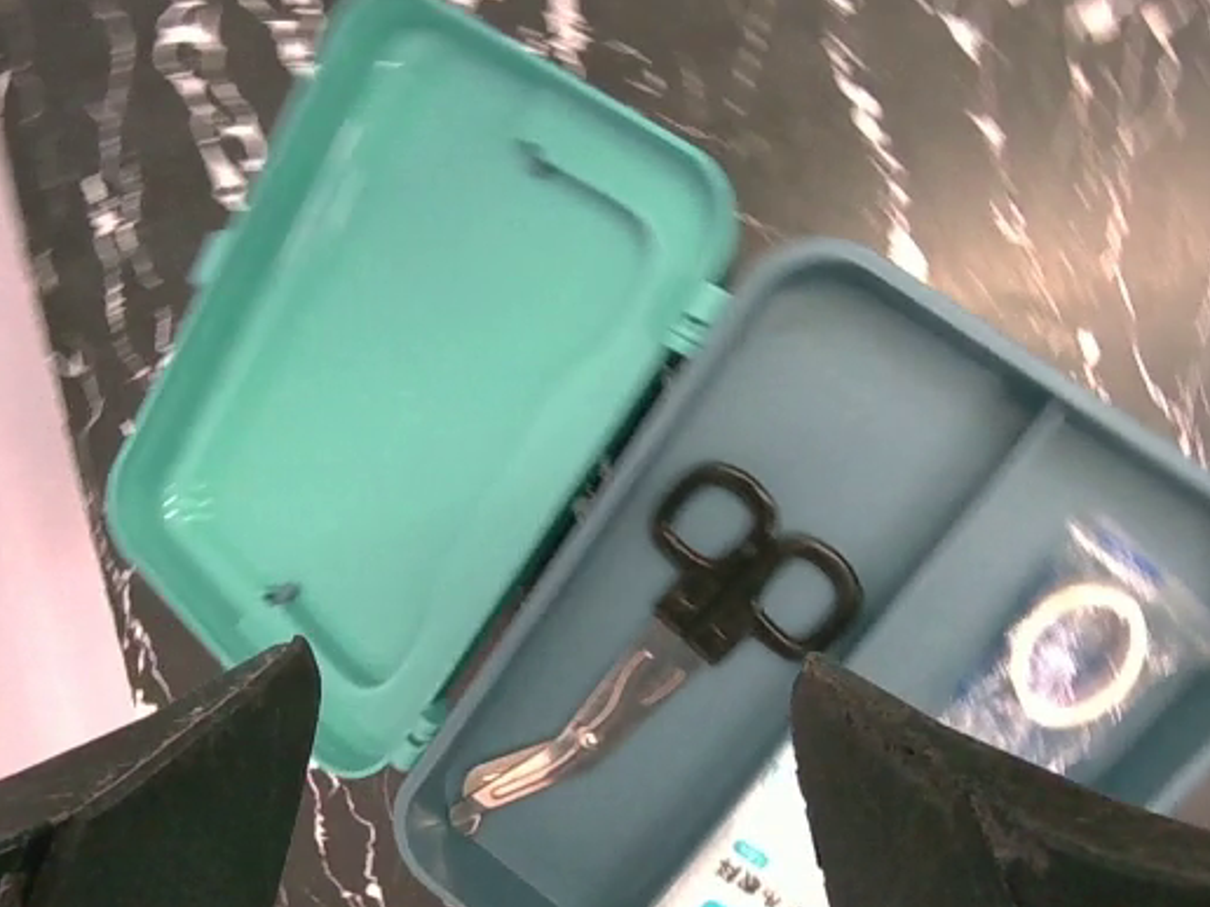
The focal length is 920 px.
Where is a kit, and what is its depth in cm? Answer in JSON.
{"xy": [444, 317], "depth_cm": 30.1}
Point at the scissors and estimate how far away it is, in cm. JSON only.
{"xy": [709, 610], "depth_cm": 26.1}
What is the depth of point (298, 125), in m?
0.297
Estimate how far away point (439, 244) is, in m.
0.300
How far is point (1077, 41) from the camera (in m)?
0.305
